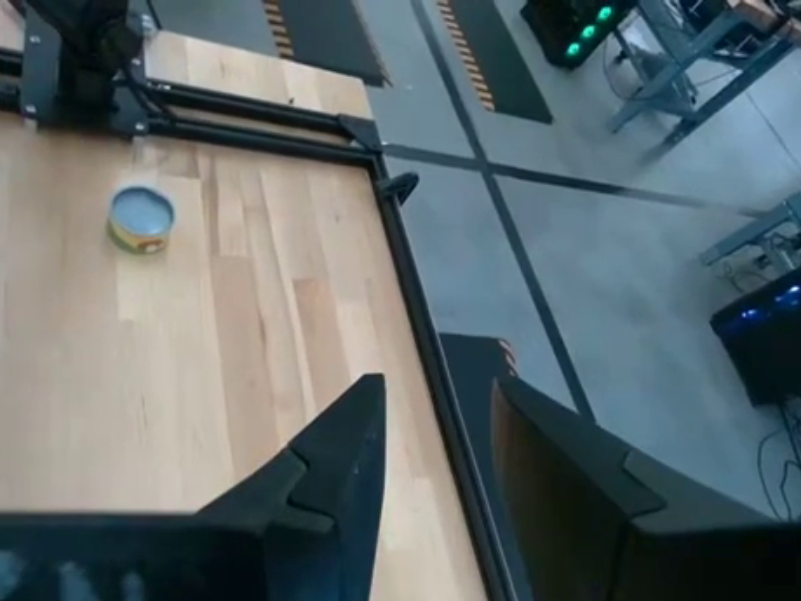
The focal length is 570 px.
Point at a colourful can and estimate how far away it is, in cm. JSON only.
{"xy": [140, 220], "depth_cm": 57.0}
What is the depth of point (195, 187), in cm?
66.0
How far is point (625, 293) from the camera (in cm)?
253.4
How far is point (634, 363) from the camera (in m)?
2.315
